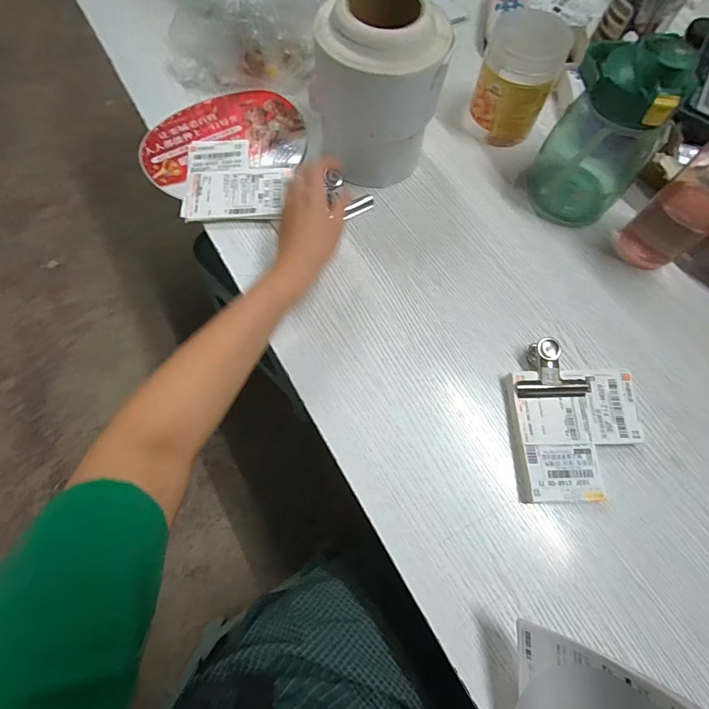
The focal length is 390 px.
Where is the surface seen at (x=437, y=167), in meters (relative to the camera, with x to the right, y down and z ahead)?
(0.116, -0.259, 0.541)

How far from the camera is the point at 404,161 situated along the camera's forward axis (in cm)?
50.8

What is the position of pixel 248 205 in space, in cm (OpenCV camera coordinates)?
(-13.6, -19.1, 50.6)

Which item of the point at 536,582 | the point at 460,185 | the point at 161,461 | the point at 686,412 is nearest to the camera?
the point at 161,461

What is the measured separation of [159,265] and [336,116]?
108.1cm

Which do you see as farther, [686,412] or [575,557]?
[686,412]

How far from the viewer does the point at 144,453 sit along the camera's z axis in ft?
0.969

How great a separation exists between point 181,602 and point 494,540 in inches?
34.95

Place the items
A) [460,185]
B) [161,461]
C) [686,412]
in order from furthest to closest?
[460,185] > [686,412] > [161,461]

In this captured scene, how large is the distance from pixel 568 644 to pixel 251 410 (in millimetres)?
901

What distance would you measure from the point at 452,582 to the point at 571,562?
0.120 m

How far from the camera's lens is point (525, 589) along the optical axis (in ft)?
1.209

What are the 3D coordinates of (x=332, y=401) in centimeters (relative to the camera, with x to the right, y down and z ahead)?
(-2.3, 5.1, 42.7)

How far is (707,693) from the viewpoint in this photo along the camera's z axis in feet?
1.120

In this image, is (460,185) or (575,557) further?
(460,185)

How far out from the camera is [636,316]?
0.466 meters

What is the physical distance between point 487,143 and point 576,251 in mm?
206

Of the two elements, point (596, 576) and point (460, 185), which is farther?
point (460, 185)

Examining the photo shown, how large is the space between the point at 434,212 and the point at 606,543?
424 mm

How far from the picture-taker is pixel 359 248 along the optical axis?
0.496 metres

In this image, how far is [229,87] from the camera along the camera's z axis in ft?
1.907

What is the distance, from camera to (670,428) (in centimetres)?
41.9

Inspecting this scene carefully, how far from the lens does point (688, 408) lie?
0.427 m
